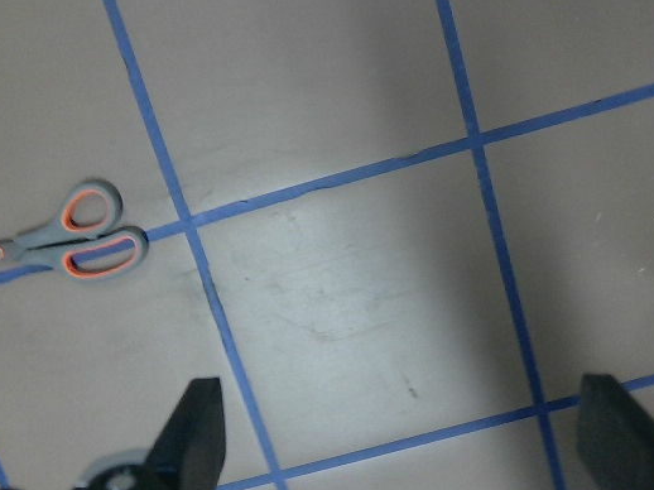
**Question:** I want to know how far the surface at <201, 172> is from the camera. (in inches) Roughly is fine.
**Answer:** Somewhere near 18 inches.

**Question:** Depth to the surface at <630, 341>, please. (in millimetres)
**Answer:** That's 473 millimetres.

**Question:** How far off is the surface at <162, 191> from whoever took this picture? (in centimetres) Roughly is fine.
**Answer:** 47 centimetres.

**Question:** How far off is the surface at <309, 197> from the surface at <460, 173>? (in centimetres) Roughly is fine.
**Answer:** Looks like 12 centimetres.

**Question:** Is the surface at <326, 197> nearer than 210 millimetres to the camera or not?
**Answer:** no

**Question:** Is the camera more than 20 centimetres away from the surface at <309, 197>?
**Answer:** yes

